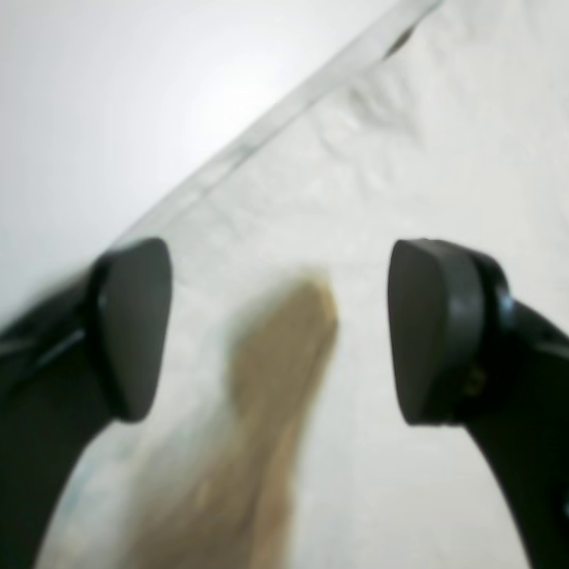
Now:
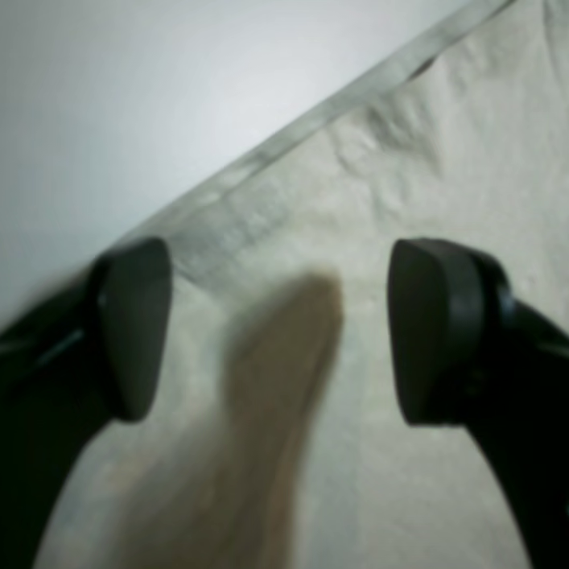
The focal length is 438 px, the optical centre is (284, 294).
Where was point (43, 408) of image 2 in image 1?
on the gripper
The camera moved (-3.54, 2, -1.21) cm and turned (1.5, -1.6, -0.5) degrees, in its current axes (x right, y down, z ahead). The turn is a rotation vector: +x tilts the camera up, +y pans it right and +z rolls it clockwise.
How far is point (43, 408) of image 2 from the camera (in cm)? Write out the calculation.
Match in image 1: it moves with the camera, so can't triangulate
Estimated depth ≈ 6.9 cm
